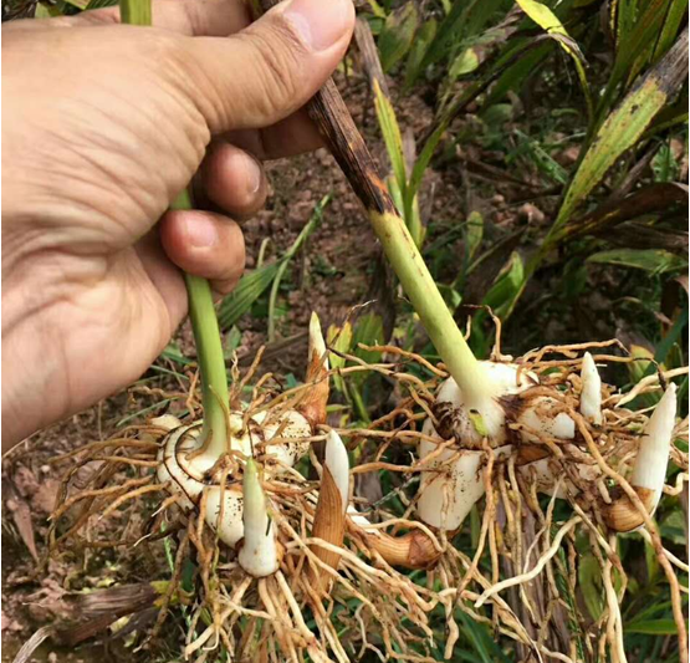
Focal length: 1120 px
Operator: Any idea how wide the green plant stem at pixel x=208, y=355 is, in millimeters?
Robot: 6 mm
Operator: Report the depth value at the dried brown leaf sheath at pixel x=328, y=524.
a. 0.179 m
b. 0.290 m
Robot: b
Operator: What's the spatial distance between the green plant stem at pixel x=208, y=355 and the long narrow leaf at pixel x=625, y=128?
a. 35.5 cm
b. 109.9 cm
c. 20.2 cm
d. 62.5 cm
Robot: c
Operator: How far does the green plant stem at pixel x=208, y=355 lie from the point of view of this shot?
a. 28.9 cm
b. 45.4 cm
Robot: a
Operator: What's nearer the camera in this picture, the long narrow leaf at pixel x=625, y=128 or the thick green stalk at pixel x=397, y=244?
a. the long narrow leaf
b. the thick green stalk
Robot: b
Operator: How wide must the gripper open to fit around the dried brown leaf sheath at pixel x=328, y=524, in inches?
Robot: 0.3 in
